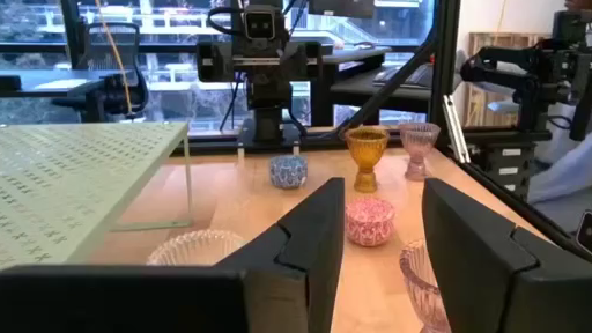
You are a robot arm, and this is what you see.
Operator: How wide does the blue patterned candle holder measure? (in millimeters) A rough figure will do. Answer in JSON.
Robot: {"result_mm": 59}
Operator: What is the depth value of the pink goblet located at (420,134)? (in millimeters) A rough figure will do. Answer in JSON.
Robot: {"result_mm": 636}
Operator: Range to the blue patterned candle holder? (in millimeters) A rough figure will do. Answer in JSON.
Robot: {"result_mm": 597}
